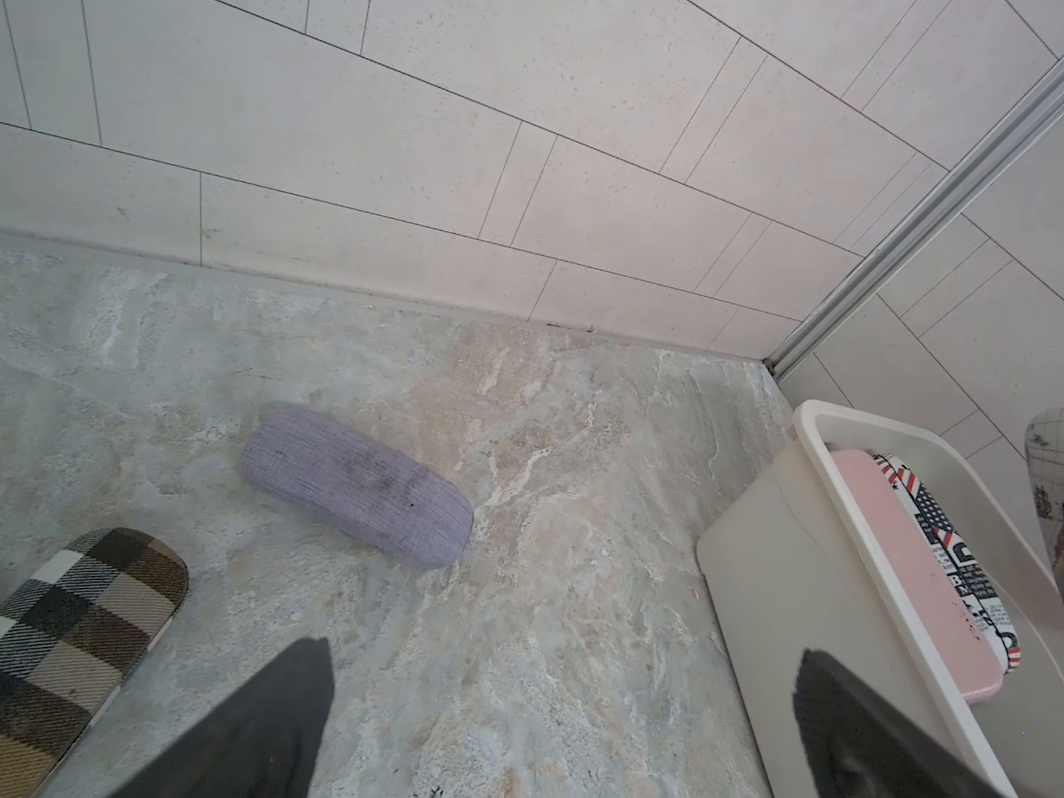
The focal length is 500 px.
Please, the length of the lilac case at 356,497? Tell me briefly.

Around 16.2 centimeters long.

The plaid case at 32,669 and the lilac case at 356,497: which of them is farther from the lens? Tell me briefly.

The lilac case is farther.

